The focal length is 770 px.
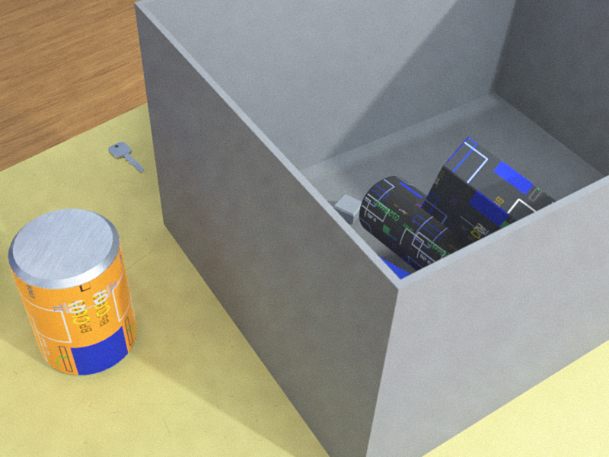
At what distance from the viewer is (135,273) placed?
654mm

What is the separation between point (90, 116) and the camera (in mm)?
2200

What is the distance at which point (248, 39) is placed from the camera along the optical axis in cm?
60.8

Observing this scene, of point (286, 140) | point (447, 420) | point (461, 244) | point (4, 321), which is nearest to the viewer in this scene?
point (447, 420)

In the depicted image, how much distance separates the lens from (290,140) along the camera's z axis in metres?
0.71

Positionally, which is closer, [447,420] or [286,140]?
[447,420]

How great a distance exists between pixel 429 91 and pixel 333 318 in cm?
40.1

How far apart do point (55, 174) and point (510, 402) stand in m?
0.46

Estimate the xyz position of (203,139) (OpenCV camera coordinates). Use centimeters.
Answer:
(-6.8, -6.0, 52.0)

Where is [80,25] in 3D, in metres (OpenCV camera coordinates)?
(-0.732, -0.662, 2.527)

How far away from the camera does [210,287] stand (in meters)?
0.64

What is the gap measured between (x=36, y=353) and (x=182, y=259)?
14.2 cm

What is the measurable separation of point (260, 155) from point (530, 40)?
1.435 feet

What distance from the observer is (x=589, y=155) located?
0.77 meters

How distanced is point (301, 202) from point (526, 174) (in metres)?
0.40

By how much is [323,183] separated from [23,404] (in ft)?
1.08

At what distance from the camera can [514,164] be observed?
0.77 metres

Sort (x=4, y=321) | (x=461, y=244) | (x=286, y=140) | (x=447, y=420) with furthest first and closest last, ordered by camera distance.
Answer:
(x=286, y=140) → (x=4, y=321) → (x=461, y=244) → (x=447, y=420)

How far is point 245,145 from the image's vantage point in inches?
18.15

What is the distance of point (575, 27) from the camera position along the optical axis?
72.1 centimetres

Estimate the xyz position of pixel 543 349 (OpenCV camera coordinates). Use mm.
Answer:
(169, 85, 546)

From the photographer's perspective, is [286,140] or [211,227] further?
[286,140]
